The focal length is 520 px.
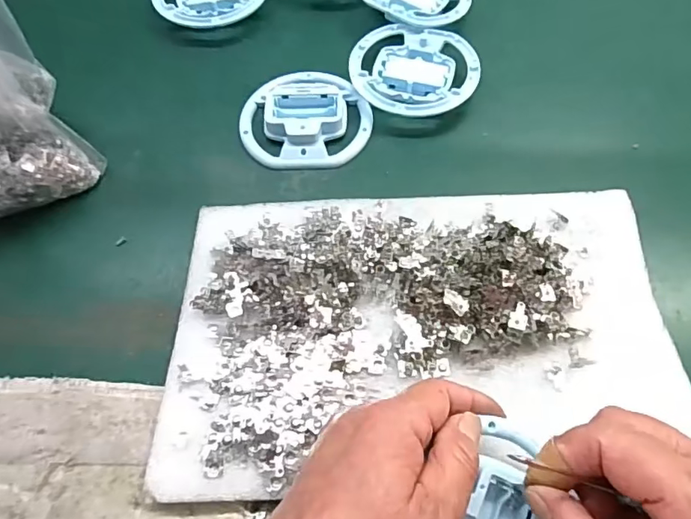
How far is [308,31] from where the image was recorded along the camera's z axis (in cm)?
47.5

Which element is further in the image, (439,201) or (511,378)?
(439,201)

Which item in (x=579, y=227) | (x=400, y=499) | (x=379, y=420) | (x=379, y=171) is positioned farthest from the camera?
(x=379, y=171)

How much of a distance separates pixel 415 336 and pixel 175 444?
14.5cm

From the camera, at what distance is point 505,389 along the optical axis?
1.010ft

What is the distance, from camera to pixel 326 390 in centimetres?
30.7

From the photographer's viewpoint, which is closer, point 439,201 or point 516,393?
point 516,393

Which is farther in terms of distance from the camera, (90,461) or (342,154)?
(342,154)

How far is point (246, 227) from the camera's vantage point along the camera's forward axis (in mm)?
361

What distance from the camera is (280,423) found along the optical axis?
11.73 inches

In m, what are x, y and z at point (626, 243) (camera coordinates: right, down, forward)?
(0.194, -0.011, 0.349)

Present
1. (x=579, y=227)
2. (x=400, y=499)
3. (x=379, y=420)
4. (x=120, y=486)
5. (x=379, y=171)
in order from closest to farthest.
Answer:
(x=400, y=499), (x=379, y=420), (x=120, y=486), (x=579, y=227), (x=379, y=171)

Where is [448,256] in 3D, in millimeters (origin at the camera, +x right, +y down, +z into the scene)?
(67, -2, 334)

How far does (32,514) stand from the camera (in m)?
0.299

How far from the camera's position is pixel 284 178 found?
400 mm

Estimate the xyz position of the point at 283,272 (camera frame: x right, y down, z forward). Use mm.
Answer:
(-39, 8, 336)

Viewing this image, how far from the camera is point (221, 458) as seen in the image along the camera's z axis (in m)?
0.292

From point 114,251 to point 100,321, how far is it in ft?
0.171

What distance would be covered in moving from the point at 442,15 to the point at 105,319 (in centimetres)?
37.0

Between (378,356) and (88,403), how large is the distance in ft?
0.568

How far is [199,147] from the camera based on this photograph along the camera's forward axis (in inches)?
16.50

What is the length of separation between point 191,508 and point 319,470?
109mm

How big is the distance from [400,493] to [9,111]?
34.9cm
